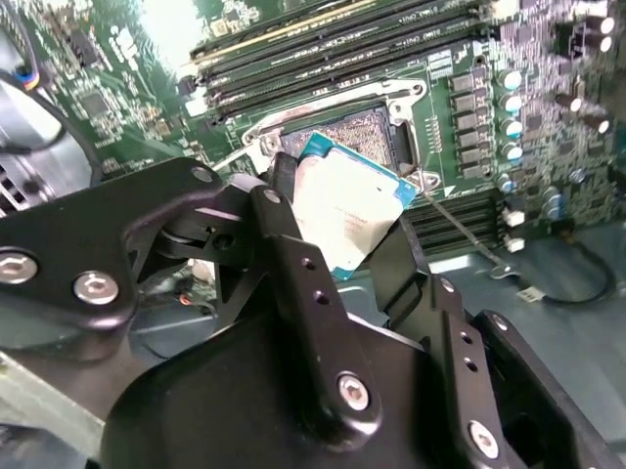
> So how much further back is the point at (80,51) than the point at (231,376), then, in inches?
About 5.1 inches
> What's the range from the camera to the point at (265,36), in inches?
About 7.4 inches
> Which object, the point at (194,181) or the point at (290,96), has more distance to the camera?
The point at (290,96)
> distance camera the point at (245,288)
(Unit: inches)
About 3.9 inches
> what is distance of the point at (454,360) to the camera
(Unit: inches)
About 3.3 inches
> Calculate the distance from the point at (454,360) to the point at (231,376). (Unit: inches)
About 1.9 inches
